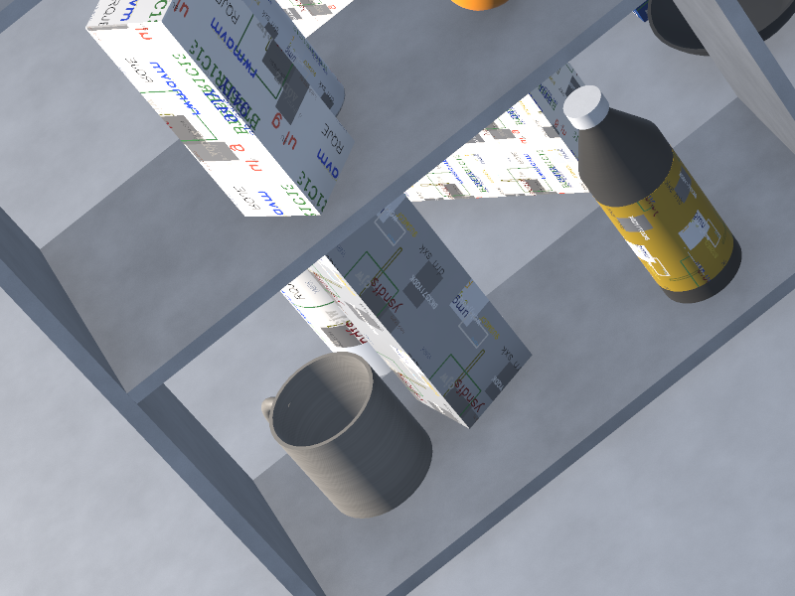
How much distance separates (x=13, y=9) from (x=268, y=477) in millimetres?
626

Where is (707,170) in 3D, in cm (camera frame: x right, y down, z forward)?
(23.6, -9.7, 257.4)

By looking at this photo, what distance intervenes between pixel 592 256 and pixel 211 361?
0.36 m

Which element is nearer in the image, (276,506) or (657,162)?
(657,162)

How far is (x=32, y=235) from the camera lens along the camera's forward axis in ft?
9.77

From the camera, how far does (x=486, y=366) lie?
99.21 inches

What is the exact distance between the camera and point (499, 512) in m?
2.47

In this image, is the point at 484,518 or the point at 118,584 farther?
the point at 118,584

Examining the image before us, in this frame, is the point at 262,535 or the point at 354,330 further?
the point at 354,330

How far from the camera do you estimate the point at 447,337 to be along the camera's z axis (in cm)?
248.7

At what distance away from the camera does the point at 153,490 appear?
268.9 cm

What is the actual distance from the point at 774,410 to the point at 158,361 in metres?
0.45

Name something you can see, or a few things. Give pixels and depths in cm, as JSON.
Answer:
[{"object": "mug", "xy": [350, 434], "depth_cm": 246.4}, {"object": "bottle", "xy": [652, 199], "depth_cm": 241.5}]

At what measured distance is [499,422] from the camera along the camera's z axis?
252.0 cm

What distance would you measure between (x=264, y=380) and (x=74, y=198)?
366mm

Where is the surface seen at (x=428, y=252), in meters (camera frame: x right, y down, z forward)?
(0.023, -0.033, 2.450)

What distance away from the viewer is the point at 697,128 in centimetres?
262.7

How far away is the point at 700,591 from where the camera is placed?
2.34m
